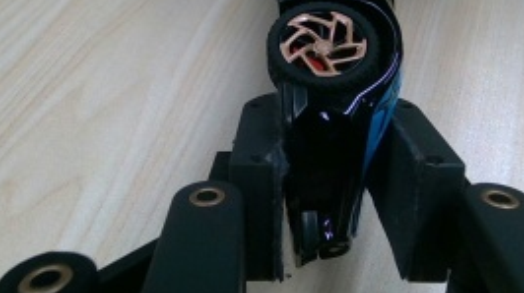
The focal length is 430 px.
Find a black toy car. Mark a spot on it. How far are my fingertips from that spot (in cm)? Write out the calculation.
Where the fingertips would meet: at (326, 128), depth: about 11.4 cm
Black toy car: at (333, 44), depth: about 8.7 cm
Ahead = object depth - fingertip depth = 8.7 - 11.4 = -2.7 cm
Right of the fingertips: about -0.1 cm
Down from the fingertips: about -1.9 cm
Total distance = sqrt(ahead^2 + right^2 + down^2) = sqrt((-2.7)^2 + (-0.1)^2 + (-1.9)^2) = 3.3 cm
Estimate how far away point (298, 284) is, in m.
0.120
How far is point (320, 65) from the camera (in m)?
0.085
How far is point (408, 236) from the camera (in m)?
0.077
